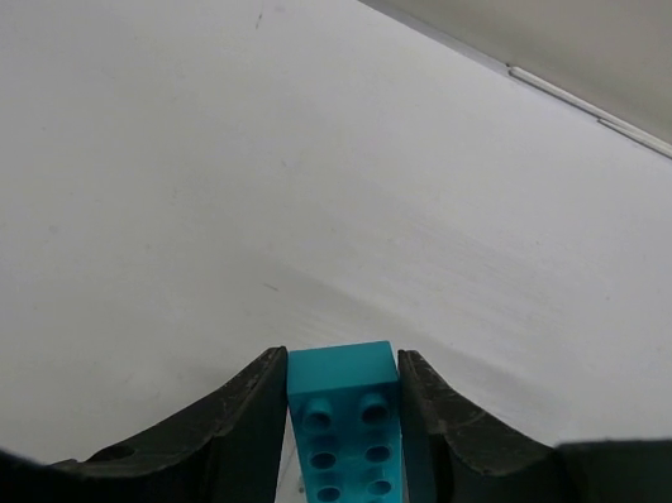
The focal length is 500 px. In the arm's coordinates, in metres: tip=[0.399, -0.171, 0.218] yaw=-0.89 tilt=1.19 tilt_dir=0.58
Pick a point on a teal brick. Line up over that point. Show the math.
Teal brick: pixel (347, 432)
Going straight down, the gripper lands at: (341, 360)
Offset right in the image ≈ 0.002 m
Offset up in the image ≈ -0.021 m
Image right, in the arm's axes = (cos(yaw), sin(yaw)) = (cos(-0.89), sin(-0.89)) = (0.629, -0.777)
Image up, in the arm's axes = (-sin(yaw), cos(yaw)) = (0.777, 0.629)
Move = offset right · image right + offset up · image up = 0.002 · (0.629, -0.777) + (-0.021) · (0.777, 0.629) = (-0.015, -0.015) m
Target = tip + move = (0.399, -0.171) + (-0.015, -0.015) = (0.384, -0.186) m
Distance to move = √((-0.015)² + (-0.015)²) = 0.021 m
Lined up before moving (within 0.02 m)? 0.021 ≥ 0.02, so no
